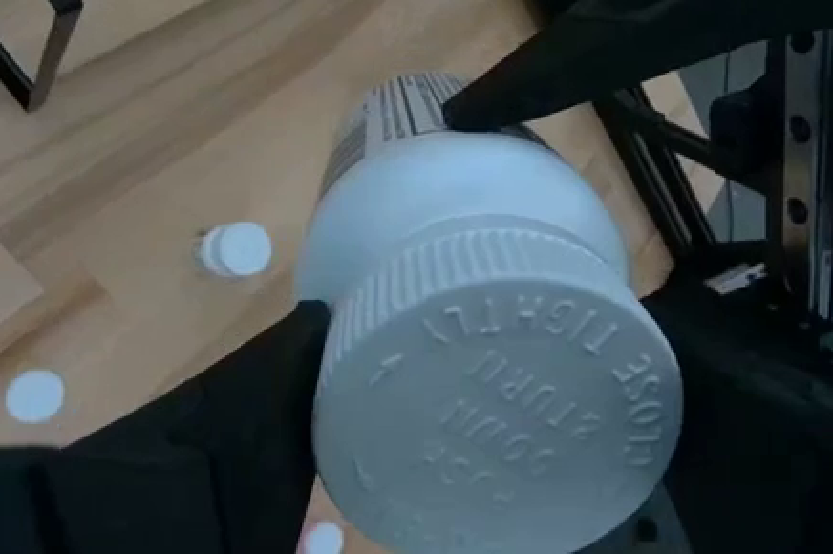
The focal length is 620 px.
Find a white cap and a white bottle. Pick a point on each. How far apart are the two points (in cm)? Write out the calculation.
White cap: at (235, 245), depth ≈ 38.5 cm
White bottle: at (497, 402), depth ≈ 8.1 cm
Gap across the image ≈ 12.9 cm
Depth gap = 38.5 - 8.1 = 30.4 cm
Total distance = √(gap across the image² + depth gap²) = √(12.9² + 30.4²) = 33.0 cm
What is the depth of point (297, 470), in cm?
8.3
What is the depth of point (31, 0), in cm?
34.3
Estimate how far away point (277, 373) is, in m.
0.08
